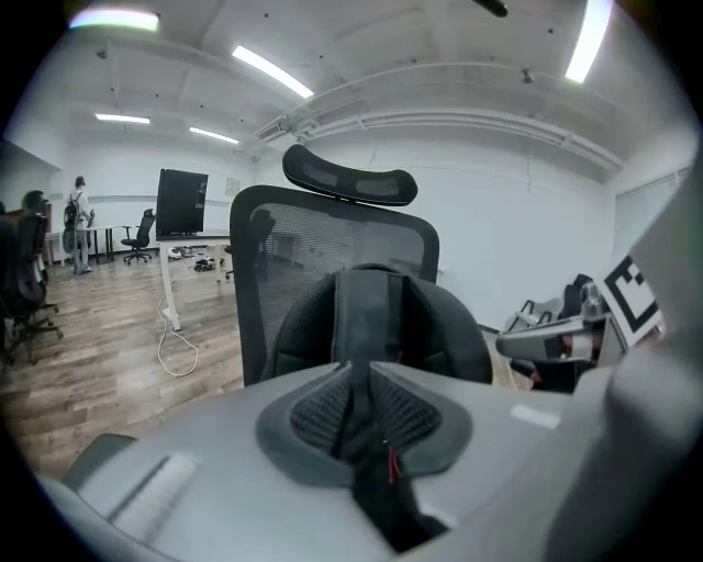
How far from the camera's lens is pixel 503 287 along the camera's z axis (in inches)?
70.80

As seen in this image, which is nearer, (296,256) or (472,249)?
(296,256)

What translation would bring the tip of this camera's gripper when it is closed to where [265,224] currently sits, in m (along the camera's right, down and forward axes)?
(-0.199, -0.165, 0.199)

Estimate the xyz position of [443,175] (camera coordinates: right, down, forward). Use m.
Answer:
(1.252, -1.506, 2.024)

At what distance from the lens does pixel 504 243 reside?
5.698 feet

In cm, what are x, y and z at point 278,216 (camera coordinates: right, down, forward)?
(-17.0, -13.3, 32.6)

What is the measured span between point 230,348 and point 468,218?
9.719ft

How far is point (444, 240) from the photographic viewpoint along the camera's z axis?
2154mm

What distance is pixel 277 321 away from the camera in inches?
11.59

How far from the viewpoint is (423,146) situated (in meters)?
2.09

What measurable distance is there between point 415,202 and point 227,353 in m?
2.81

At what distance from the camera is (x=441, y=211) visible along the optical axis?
2.12 m

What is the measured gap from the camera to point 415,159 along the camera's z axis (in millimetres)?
2184

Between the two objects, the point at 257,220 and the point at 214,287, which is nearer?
the point at 257,220

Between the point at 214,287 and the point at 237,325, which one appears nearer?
the point at 237,325

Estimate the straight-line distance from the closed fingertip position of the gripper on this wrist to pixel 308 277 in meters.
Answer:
0.27

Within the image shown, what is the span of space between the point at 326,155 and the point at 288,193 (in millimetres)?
3644

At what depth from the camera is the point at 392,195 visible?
0.43 m

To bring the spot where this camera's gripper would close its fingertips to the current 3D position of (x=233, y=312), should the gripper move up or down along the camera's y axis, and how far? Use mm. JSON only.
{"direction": "down", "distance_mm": 301}

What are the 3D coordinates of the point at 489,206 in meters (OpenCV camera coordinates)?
(1.777, -0.962, 1.776)

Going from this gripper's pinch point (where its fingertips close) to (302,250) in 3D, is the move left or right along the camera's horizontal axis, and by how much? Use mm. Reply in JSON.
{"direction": "left", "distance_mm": 128}

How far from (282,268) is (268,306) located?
8.3cm

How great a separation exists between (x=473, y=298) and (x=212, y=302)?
3309 mm

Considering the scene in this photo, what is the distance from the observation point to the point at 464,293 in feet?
6.88

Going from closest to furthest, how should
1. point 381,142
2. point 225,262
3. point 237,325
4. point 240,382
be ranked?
1. point 240,382
2. point 237,325
3. point 381,142
4. point 225,262

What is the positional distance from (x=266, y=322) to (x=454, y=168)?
2.82 metres

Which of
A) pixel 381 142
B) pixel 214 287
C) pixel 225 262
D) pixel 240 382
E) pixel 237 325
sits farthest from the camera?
pixel 225 262
